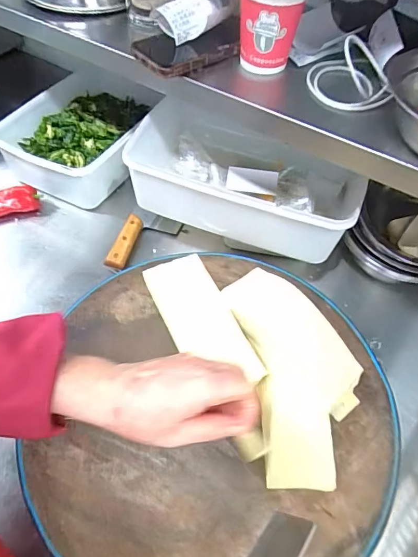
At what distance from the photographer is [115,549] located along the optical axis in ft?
1.210

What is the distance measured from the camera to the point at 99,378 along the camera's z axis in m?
0.290

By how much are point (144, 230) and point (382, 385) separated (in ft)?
1.426

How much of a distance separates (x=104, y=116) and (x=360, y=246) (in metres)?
0.548

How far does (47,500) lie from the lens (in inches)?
15.21

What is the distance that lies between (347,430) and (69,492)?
29.8 cm

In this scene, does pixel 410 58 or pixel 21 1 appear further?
pixel 21 1

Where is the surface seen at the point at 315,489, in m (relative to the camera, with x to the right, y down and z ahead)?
(0.107, 0.211, 0.404)

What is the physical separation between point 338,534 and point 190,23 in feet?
1.902

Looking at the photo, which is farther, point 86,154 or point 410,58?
point 86,154

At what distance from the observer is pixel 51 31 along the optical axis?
0.565 m

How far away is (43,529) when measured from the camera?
372 millimetres

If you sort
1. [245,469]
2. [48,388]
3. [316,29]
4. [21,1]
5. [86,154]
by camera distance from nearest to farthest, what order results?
[48,388], [245,469], [316,29], [21,1], [86,154]

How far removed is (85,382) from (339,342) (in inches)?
11.29

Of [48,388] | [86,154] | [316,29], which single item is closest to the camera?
[48,388]

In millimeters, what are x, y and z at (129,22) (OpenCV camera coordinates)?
(-112, -359, 553)

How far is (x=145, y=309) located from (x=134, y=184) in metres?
0.177

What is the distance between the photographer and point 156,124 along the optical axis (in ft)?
2.060

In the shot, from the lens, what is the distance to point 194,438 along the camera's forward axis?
0.298m

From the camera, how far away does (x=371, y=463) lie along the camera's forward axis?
0.424 metres

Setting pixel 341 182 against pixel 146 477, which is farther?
pixel 341 182

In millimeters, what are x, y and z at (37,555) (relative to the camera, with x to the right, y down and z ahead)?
(-177, 284, 410)

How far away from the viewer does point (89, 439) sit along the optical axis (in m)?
0.422
